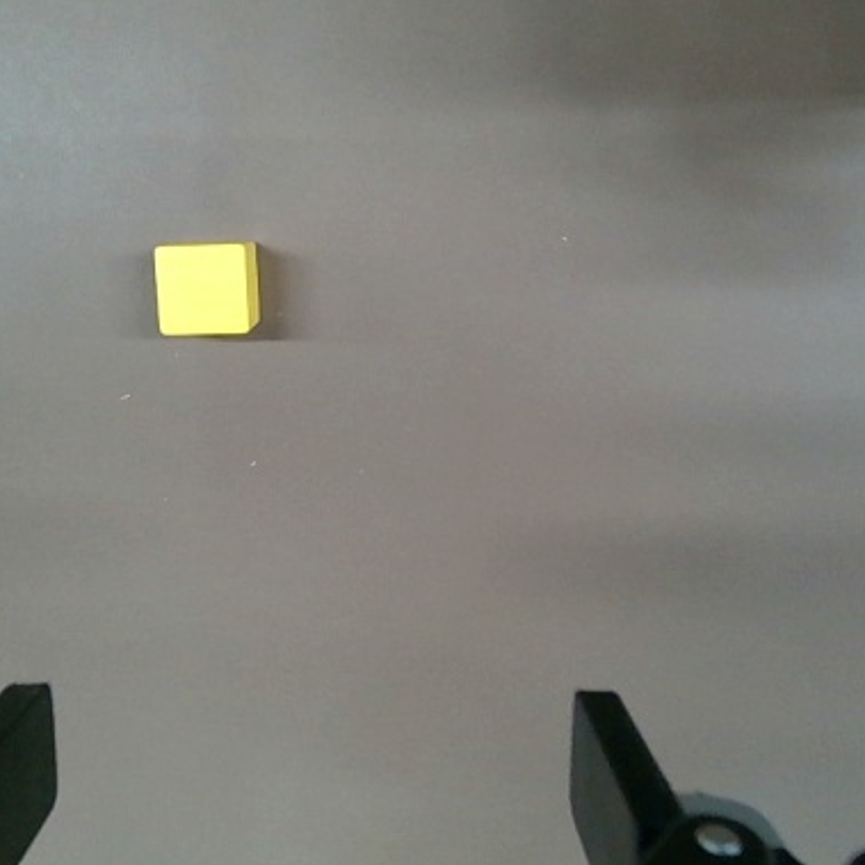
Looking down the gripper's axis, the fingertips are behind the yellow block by 13.0 inches.
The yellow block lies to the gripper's left.
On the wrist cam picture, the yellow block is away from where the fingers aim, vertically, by 3.3 inches up.
